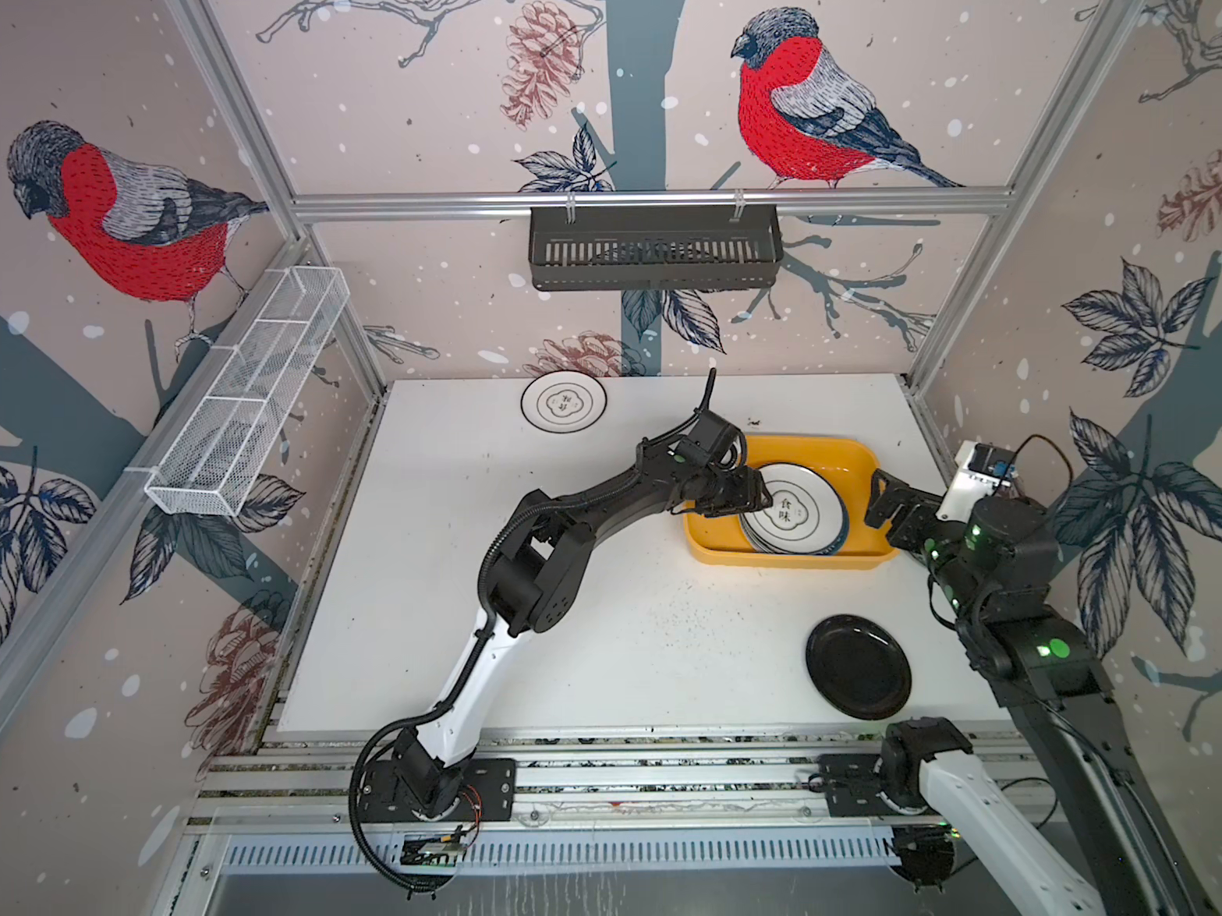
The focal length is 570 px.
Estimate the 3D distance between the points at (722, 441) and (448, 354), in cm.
68.4
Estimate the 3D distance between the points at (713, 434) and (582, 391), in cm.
48.0
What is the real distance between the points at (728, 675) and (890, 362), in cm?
76.6
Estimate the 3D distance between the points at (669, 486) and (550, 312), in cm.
56.7
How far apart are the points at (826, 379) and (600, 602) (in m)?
0.703
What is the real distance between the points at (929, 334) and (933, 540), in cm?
72.7
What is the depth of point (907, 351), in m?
1.220
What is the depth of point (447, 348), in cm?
120.7
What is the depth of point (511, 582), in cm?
59.3
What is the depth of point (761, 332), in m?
1.185
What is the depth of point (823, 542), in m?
0.934
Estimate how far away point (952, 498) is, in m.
0.604
